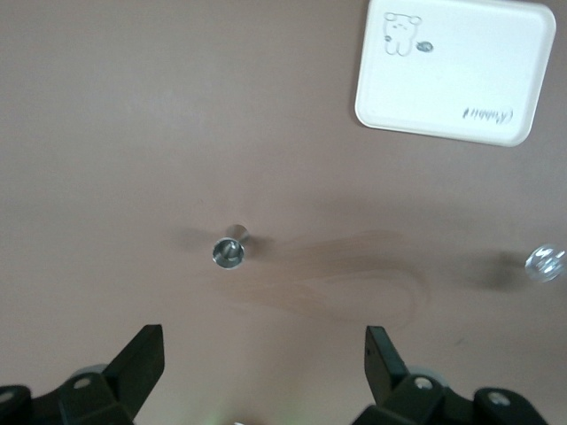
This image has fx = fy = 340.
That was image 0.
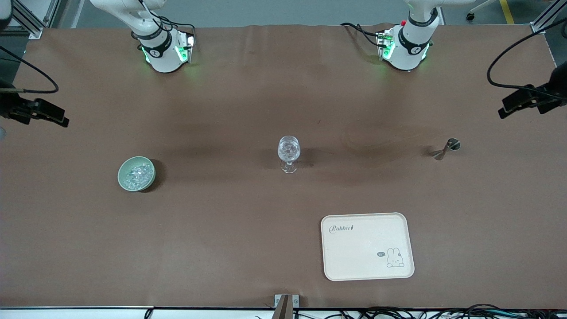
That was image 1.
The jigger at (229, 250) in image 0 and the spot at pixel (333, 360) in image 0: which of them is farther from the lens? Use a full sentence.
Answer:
Given the jigger at (229, 250) in image 0 and the spot at pixel (333, 360) in image 0, the farther one from the lens is the spot at pixel (333, 360) in image 0.
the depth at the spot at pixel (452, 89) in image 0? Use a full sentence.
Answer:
Judging by eye, the spot at pixel (452, 89) in image 0 is 580 mm from the camera.
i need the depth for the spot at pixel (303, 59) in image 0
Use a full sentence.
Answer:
The z-distance from the camera to the spot at pixel (303, 59) in image 0 is 567 mm.
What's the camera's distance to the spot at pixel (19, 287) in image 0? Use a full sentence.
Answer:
The distance from the camera to the spot at pixel (19, 287) in image 0 comes out to 630 mm.
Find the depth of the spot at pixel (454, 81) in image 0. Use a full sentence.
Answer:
The range from the camera to the spot at pixel (454, 81) in image 0 is 578 mm.
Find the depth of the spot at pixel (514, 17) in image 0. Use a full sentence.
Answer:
The photo places the spot at pixel (514, 17) in image 0 at a depth of 561 mm.
